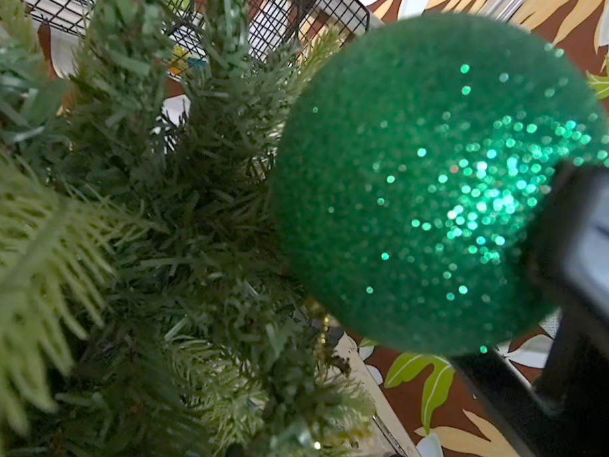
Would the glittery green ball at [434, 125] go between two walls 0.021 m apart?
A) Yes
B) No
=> B
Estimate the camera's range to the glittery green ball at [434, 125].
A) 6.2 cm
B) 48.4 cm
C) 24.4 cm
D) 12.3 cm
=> A
